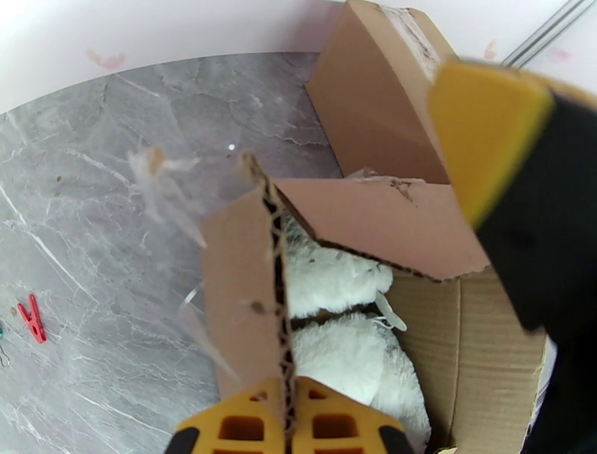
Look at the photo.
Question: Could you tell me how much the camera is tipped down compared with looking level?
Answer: 68 degrees

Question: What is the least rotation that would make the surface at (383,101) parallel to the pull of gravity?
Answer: 1 degree

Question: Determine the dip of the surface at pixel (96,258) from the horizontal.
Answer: 0 degrees

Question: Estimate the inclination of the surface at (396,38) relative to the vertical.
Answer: 89 degrees

